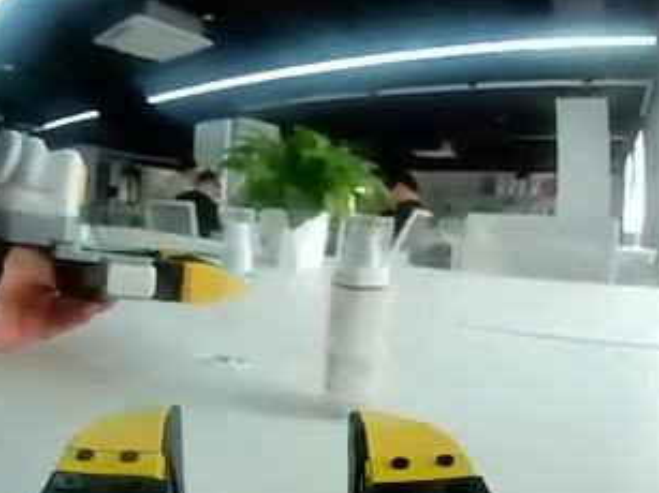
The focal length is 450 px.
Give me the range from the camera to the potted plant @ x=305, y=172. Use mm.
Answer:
936 millimeters
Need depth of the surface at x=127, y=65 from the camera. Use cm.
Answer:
424 centimeters
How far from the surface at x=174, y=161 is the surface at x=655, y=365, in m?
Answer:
5.77 meters
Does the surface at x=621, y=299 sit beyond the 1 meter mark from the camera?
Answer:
no
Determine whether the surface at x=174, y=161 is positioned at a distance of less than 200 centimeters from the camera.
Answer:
no
